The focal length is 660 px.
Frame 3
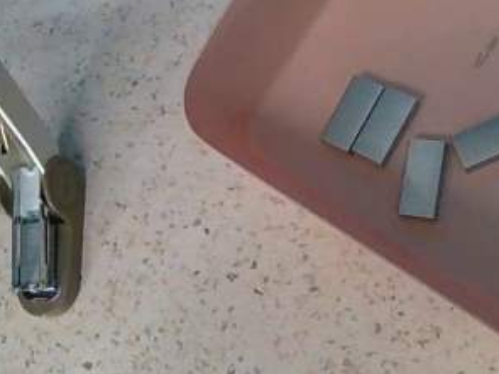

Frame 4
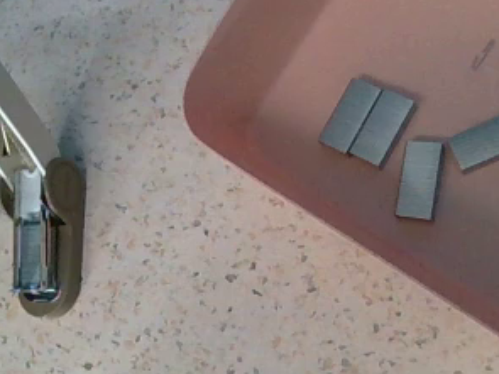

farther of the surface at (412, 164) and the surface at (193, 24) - The surface at (193, 24).
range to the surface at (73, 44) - 12.2 in.
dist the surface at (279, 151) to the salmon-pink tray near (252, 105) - 0.8 in.
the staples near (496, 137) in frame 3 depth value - 8.6 in.
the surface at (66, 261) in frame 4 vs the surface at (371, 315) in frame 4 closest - The surface at (371, 315) in frame 4.
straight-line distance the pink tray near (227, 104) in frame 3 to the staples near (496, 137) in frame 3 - 3.7 in.
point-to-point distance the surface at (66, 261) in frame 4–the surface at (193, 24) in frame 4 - 4.5 in.
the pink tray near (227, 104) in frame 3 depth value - 9.6 in.
